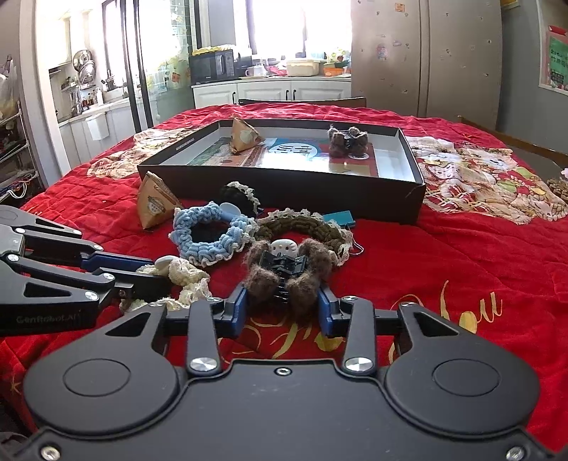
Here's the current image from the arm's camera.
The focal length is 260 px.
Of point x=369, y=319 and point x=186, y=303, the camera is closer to point x=369, y=319.
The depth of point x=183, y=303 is 6 inches.
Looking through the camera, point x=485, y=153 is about 15 inches away.
